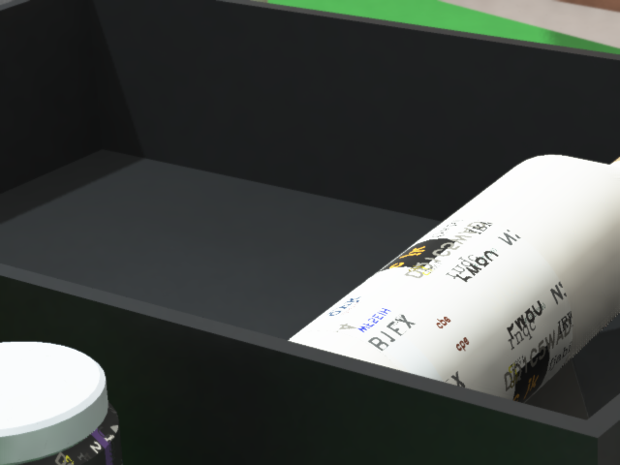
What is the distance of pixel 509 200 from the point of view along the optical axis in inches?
36.04

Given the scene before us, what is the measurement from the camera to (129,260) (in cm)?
114.4

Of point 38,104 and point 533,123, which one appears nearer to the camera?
point 533,123

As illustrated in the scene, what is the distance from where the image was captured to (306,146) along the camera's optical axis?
1.221 meters

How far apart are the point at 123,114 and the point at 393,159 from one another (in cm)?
21.8

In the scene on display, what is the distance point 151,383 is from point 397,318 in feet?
0.360

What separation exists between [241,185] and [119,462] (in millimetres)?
524

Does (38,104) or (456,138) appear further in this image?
(38,104)

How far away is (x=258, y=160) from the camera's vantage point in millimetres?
1249

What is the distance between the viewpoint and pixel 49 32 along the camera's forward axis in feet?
4.162

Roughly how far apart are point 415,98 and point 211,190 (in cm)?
16.1

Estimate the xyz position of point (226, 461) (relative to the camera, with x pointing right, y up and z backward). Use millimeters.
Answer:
(-33, -91, -781)

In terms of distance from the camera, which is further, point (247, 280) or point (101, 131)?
point (101, 131)

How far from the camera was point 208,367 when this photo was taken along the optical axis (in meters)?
0.769

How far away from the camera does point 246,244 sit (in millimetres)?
1158

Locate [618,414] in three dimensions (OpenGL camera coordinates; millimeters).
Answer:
(107, -63, -682)

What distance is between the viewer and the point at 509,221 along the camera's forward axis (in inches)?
35.36

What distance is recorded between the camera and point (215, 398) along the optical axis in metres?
0.772

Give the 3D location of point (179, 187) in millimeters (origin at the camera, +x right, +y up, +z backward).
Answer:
(-83, 29, -1254)

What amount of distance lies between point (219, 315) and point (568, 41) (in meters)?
0.559

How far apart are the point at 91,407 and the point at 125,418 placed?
0.090m
